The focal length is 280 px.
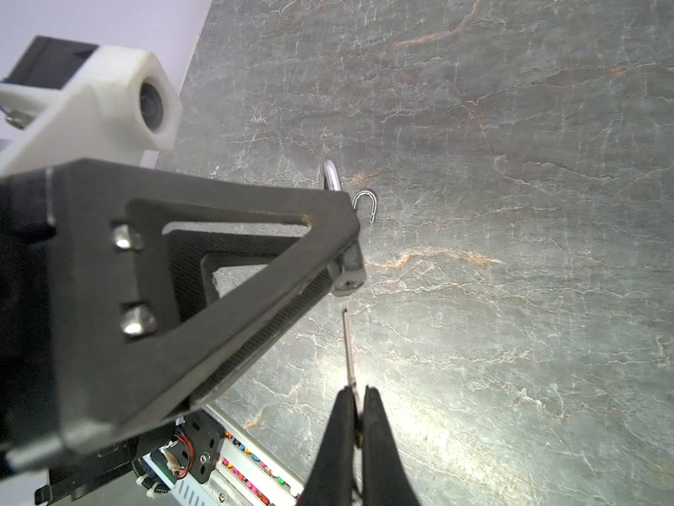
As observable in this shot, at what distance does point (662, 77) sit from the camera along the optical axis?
0.232 metres

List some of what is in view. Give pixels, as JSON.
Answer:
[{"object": "key", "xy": [349, 346]}, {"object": "small metal ring", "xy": [366, 206]}]

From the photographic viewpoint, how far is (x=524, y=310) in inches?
10.29

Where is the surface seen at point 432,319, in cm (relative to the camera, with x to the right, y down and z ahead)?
(10.3, 6.6, 29.8)

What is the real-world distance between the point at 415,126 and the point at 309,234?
0.296m

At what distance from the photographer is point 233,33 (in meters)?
0.499

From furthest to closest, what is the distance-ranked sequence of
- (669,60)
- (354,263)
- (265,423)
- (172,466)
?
(172,466)
(265,423)
(669,60)
(354,263)

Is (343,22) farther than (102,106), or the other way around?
(343,22)

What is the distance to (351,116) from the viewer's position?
37.1cm

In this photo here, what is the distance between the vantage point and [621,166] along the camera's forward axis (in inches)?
9.41

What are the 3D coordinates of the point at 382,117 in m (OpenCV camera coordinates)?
(0.059, -0.161, 0.351)

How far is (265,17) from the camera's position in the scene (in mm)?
468

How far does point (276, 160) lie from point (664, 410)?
474 millimetres

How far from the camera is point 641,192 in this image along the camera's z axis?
23.1 cm

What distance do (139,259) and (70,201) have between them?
2.0cm

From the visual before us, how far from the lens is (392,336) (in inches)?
12.41

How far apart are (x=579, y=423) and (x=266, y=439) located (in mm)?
339

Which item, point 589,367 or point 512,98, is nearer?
point 589,367
